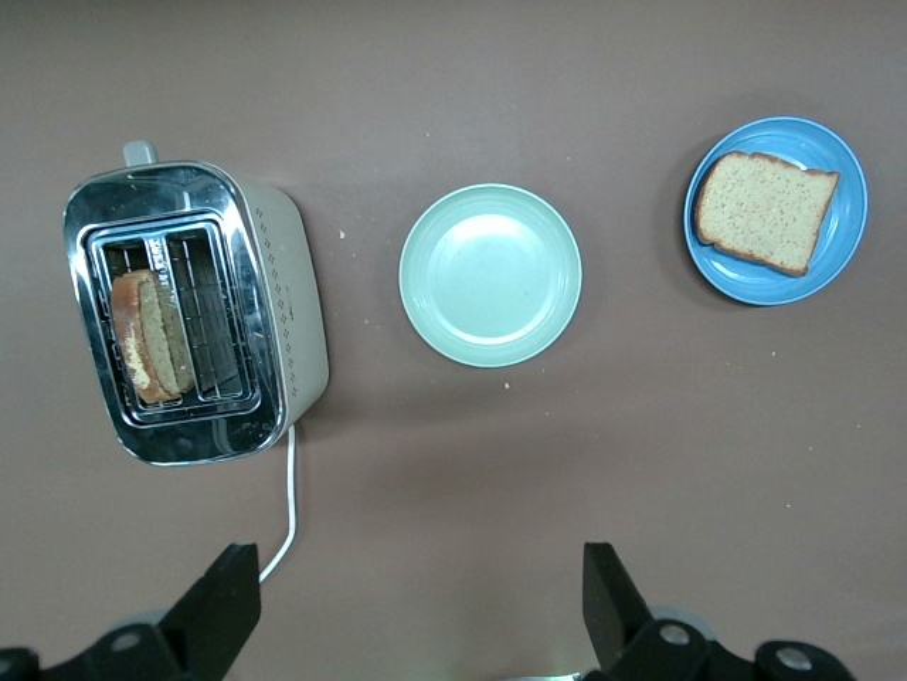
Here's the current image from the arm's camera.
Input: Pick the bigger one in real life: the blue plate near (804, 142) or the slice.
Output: The blue plate.
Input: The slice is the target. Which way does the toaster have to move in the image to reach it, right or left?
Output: Right.
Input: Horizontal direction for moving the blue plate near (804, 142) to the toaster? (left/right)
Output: Left.
